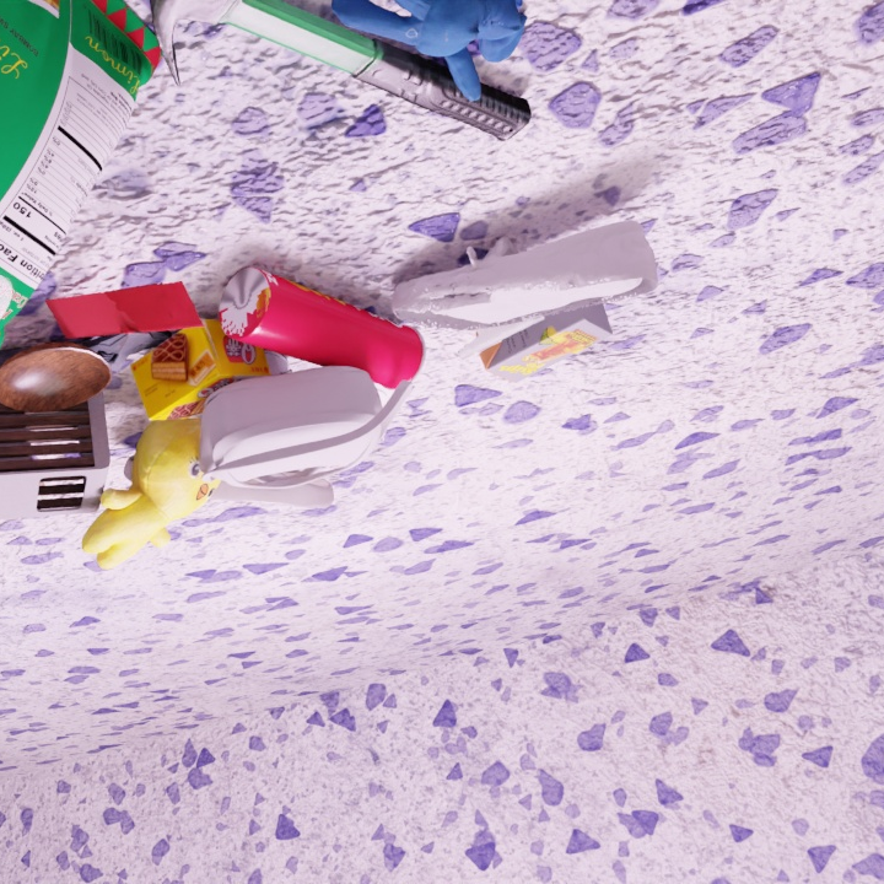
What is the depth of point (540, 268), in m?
1.009
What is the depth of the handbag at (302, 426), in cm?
113.8
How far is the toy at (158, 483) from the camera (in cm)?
119.7
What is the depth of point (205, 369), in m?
1.074
